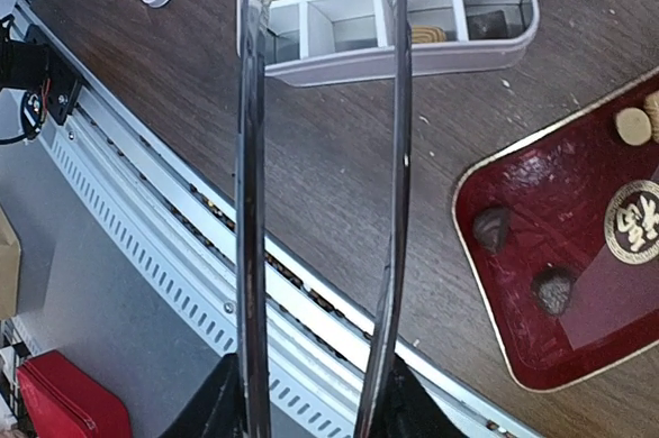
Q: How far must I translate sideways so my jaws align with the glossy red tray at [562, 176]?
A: I'd say 16.2 centimeters right.
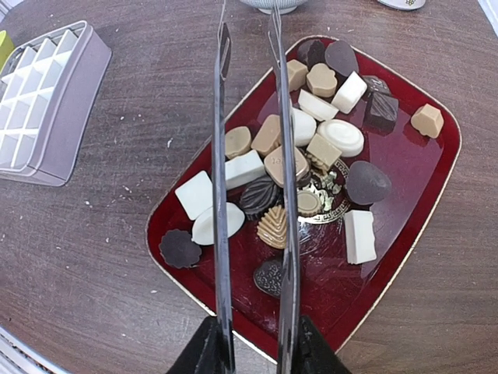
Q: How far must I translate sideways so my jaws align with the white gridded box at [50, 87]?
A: I'd say 20.8 centimeters left.
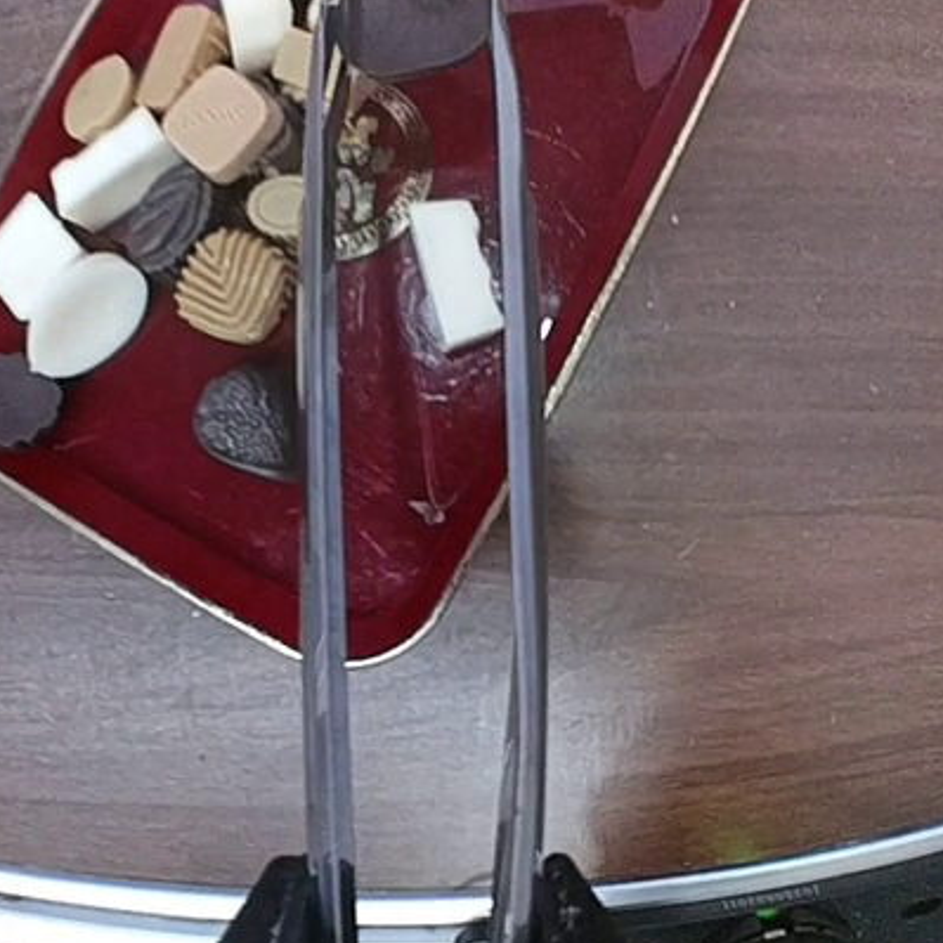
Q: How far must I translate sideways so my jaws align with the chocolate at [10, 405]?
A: I'd say 11.1 centimeters left.
